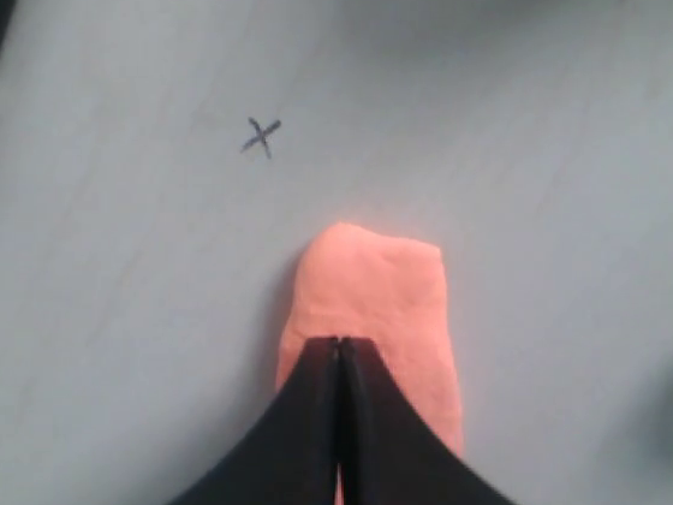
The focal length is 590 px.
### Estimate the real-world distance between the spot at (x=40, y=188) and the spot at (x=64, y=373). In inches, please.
1.6 in

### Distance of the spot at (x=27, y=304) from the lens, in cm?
13.1 cm

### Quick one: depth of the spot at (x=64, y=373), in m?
0.135 m

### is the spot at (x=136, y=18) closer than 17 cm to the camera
yes

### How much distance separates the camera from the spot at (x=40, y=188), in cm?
12.6 cm

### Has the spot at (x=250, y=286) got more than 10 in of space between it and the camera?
no

